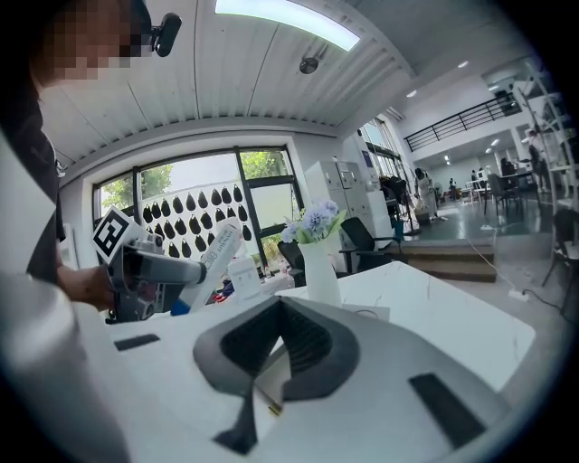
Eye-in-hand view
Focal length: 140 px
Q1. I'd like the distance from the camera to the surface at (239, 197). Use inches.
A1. 81.6 in

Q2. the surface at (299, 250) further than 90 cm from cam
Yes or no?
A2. Yes

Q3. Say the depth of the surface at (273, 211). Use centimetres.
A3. 227.9 cm

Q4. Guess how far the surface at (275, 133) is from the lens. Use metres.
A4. 2.037 m

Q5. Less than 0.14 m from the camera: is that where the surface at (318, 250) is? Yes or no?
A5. No

